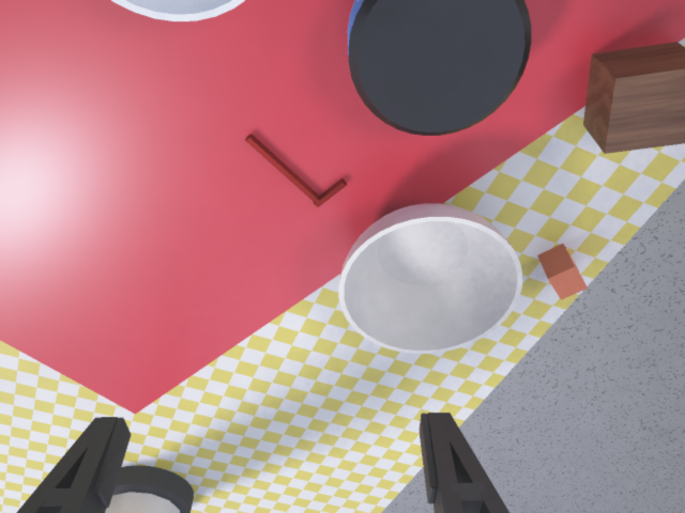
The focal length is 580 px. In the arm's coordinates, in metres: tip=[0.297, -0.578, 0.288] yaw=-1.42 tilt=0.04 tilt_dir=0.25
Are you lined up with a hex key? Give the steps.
Hex key: pixel (293, 176)
Going straight down, the gripper lands at: (313, 51)
Error right in the picture ≈ -0.015 m
Error up in the picture ≈ -0.072 m
Picture right, in the arm's axes = (cos(yaw), sin(yaw)) = (cos(-1.42), sin(-1.42)) = (0.150, -0.989)
Picture up, in the arm's axes = (-sin(yaw), cos(yaw)) = (0.989, 0.150)
Move = error right · picture right + error up · picture up = -0.015 · (0.150, -0.989) + (-0.072) · (0.989, 0.150) = (-0.073, 0.004) m
Goal = tip + move = (0.297, -0.578) + (-0.073, 0.004) = (0.224, -0.574) m
Distance to move = √((-0.073)² + 0.004²) = 0.073 m
Lined up (within 0.02 m)? 0.073 ≥ 0.02, so no
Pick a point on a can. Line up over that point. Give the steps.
Can: pixel (437, 60)
Going straight down, the gripper lands at: (313, 51)
Error right in the picture ≈ 0.060 m
Error up in the picture ≈ 0.007 m
Picture right, in the arm's axes = (cos(yaw), sin(yaw)) = (cos(-1.42), sin(-1.42)) = (0.150, -0.989)
Picture up, in the arm's axes = (-sin(yaw), cos(yaw)) = (0.989, 0.150)
Move = error right · picture right + error up · picture up = 0.060 · (0.150, -0.989) + 0.007 · (0.989, 0.150) = (0.016, -0.058) m
Goal = tip + move = (0.297, -0.578) + (0.016, -0.058) = (0.313, -0.636) m
Distance to move = √(0.016² + (-0.058)²) = 0.060 m
Lined up before the move (within 0.02 m)? 0.060 ≥ 0.02, so no
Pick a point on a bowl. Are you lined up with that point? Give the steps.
Bowl: pixel (429, 279)
Going straight down, the gripper lands at: (313, 51)
Error right in the picture ≈ 0.072 m
Error up in the picture ≈ -0.154 m
Picture right, in the arm's axes = (cos(yaw), sin(yaw)) = (cos(-1.42), sin(-1.42)) = (0.150, -0.989)
Picture up, in the arm's axes = (-sin(yaw), cos(yaw)) = (0.989, 0.150)
Move = error right · picture right + error up · picture up = 0.072 · (0.150, -0.989) + (-0.154) · (0.989, 0.150) = (-0.142, -0.094) m
Goal = tip + move = (0.297, -0.578) + (-0.142, -0.094) = (0.155, -0.672) m
Distance to move = √((-0.142)² + (-0.094)²) = 0.170 m
Lined up (within 0.02 m)? 0.170 ≥ 0.02, so no
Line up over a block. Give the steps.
Block: pixel (637, 97)
Going straight down, the gripper lands at: (313, 51)
Error right in the picture ≈ 0.159 m
Error up in the picture ≈ -0.014 m
Picture right, in the arm's axes = (cos(yaw), sin(yaw)) = (cos(-1.42), sin(-1.42)) = (0.150, -0.989)
Picture up, in the arm's axes = (-sin(yaw), cos(yaw)) = (0.989, 0.150)
Move = error right · picture right + error up · picture up = 0.159 · (0.150, -0.989) + (-0.014) · (0.989, 0.150) = (0.010, -0.159) m
Goal = tip + move = (0.297, -0.578) + (0.010, -0.159) = (0.307, -0.737) m
Distance to move = √(0.010² + (-0.159)²) = 0.159 m
Lined up before the move (within 0.02 m)? 0.159 ≥ 0.02, so no
